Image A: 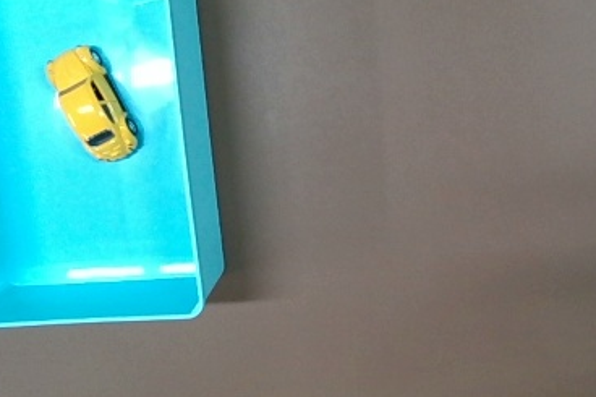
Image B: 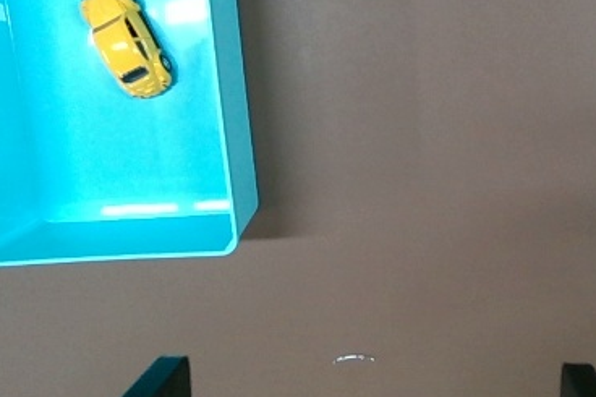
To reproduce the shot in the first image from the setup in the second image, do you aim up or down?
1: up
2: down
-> 1
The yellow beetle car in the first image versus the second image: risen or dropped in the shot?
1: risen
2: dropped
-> 2
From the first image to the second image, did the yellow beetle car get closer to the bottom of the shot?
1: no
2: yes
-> 1
